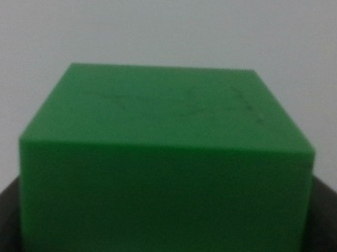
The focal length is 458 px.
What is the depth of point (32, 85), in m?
0.217
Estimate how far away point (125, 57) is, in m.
0.212
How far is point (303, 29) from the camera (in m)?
0.207
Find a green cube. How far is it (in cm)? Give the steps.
Location: (163, 158)
Opposite edges: (20, 159), (313, 159)
Apparent span = 313 − 20 = 293 px
Actual span ≈ 5.8 cm
Depth = focal length × actual span ÷ apparent span = 458 × 5.8 ÷ 293 = 9.1 cm
